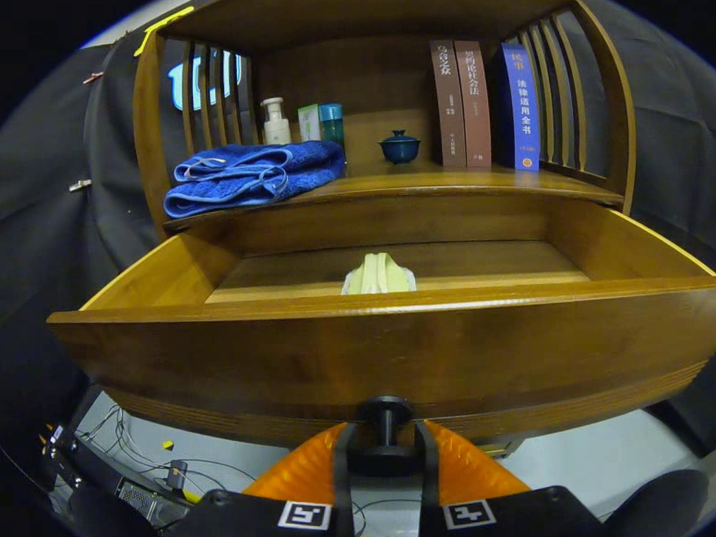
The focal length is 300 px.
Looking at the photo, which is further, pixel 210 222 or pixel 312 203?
pixel 210 222

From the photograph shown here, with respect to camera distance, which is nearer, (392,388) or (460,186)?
(392,388)

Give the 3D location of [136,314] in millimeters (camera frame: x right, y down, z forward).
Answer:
(-128, 24, 136)

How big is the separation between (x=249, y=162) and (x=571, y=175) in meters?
0.417

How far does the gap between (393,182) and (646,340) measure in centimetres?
27.8

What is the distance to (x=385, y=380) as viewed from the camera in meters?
0.122

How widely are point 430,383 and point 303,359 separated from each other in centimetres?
5.7

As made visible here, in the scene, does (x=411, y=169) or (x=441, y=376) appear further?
(x=411, y=169)

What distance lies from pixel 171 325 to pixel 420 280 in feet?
0.878

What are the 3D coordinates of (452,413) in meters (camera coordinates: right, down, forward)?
(0.045, 0.081, 0.126)

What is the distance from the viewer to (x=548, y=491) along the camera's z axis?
0.048 meters

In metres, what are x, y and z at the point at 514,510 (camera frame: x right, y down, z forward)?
(0.039, 0.070, 0.044)

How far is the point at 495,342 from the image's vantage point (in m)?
0.109

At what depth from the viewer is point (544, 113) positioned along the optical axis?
0.359m

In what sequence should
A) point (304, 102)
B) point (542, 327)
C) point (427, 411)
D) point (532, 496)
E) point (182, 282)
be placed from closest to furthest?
1. point (532, 496)
2. point (542, 327)
3. point (427, 411)
4. point (182, 282)
5. point (304, 102)

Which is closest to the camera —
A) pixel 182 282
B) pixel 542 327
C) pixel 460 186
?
pixel 542 327

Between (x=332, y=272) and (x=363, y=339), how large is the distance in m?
0.275

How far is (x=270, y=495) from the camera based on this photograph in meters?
0.067

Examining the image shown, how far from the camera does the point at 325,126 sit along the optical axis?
1.525ft

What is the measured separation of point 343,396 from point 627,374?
15.9 cm

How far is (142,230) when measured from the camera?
101.7cm

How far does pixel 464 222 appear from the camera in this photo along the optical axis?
41.2cm

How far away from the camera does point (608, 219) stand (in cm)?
24.1
